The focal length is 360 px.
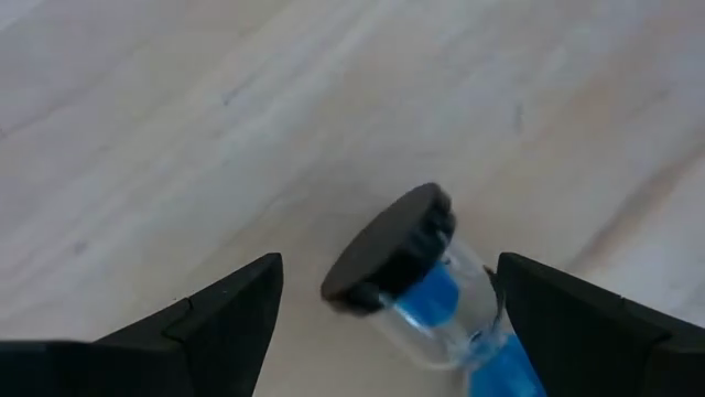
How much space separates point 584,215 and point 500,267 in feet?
0.193

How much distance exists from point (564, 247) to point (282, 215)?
0.356 ft

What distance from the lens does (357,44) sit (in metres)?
0.125

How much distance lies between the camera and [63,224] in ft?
0.357

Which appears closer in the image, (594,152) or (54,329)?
(54,329)

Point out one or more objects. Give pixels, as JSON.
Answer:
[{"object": "hourglass", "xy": [424, 288]}, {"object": "glass", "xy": [388, 261]}]

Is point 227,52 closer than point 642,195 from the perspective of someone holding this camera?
Yes

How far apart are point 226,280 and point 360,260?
0.118ft

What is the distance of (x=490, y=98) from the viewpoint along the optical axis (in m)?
0.134

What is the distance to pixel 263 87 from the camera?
11.9 centimetres

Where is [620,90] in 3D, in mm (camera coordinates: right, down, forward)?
(108, -45, 143)

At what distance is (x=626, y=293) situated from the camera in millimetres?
143

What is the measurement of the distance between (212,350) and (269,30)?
0.101 metres

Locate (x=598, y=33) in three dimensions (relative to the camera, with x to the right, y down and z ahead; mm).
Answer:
(98, -68, 142)

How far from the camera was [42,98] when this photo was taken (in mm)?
108

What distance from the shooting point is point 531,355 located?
9.1 cm

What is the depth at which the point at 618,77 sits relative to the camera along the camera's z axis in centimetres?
14.3
